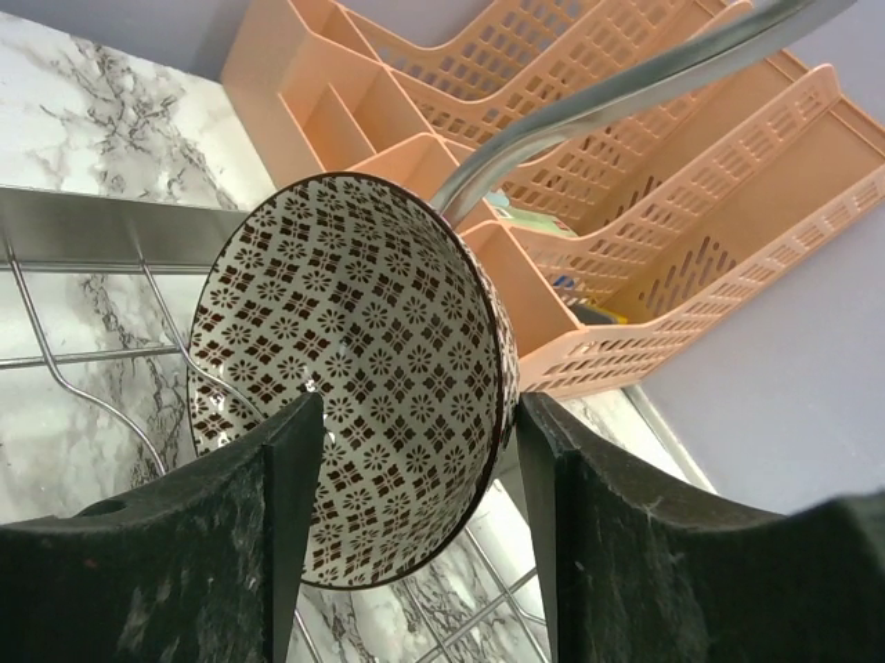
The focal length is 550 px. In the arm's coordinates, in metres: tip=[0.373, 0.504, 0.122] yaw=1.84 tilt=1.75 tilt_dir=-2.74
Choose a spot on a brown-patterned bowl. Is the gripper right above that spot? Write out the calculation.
Brown-patterned bowl: at (346, 293)
Going straight down, the gripper lands at: (420, 400)
Error right in the image: about -0.020 m
Error up in the image: about 0.058 m
Image right, in the arm's axes = (cos(yaw), sin(yaw)) = (cos(1.84), sin(1.84)) = (-0.266, 0.964)
Image up, in the arm's axes = (-sin(yaw), cos(yaw)) = (-0.964, -0.266)
Move = error right * image right + error up * image up = -0.020 * (-0.266, 0.964) + 0.058 * (-0.964, -0.266) = (-0.051, -0.035) m
Target = tip + move = (0.373, 0.504) + (-0.051, -0.035) = (0.322, 0.469) m
Length of the move = sqrt((-0.051)^2 + (-0.035)^2) = 0.062 m
Lined up (within 0.02 m)? 0.062 >= 0.02, so no
